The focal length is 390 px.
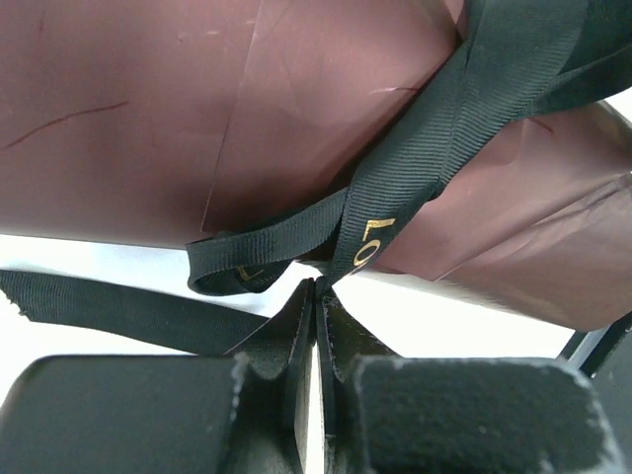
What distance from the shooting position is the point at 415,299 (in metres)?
0.206

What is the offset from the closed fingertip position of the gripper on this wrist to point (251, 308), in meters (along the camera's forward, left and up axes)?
(0.041, 0.031, -0.015)

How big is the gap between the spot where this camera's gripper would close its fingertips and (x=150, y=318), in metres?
0.085

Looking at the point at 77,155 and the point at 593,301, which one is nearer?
the point at 77,155

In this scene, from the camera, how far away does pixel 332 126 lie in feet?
0.327

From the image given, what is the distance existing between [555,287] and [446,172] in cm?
9.5

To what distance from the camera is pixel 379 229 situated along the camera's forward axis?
111 millimetres

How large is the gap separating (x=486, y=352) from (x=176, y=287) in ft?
0.592

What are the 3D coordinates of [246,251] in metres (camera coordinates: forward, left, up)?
(0.102, 0.019, -0.002)

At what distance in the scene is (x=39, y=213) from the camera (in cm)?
10.2

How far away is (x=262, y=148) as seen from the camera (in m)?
0.099

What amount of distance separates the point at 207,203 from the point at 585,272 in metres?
0.151

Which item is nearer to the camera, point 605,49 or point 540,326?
point 605,49

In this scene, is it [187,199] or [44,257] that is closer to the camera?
[187,199]

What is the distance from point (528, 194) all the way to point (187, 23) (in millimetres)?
112

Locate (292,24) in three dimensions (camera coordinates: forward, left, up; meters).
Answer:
(0.087, 0.006, 0.050)

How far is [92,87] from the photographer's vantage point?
0.085 m

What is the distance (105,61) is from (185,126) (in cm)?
2.1

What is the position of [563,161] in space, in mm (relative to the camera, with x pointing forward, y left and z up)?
(125, -80, 27)

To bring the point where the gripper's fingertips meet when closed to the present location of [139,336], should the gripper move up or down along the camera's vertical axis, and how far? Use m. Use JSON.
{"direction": "down", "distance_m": 0.027}

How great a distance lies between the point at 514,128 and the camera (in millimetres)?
117

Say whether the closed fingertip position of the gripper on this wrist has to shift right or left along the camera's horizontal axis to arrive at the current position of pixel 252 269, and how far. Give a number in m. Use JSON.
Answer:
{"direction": "left", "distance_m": 0.017}

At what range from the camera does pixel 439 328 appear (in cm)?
21.7

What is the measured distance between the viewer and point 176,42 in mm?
83

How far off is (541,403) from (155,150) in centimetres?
9.4

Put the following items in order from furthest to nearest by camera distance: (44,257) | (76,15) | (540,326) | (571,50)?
1. (540,326)
2. (44,257)
3. (571,50)
4. (76,15)

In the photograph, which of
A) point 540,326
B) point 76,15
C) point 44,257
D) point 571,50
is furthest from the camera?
point 540,326
